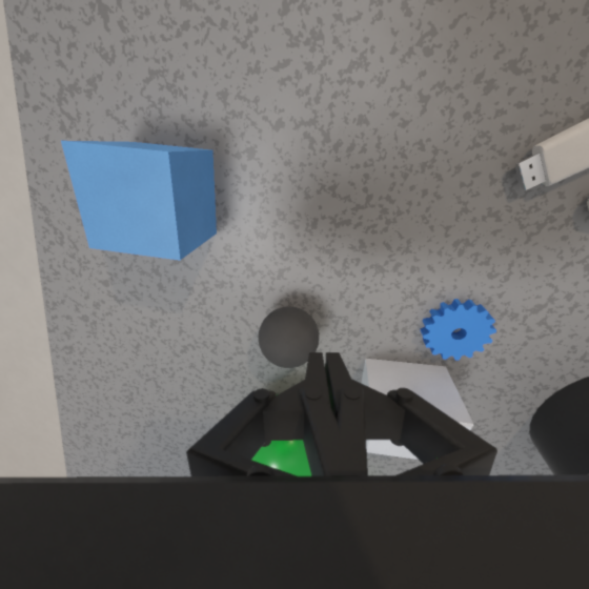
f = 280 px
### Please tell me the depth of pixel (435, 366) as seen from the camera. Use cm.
20.3 centimetres.

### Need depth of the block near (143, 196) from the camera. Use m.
0.127 metres.

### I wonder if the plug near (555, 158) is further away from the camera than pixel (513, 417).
No.

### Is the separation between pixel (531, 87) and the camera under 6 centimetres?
No.

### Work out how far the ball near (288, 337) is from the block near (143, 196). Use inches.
4.0 inches.

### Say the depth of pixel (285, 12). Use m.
0.128 metres.

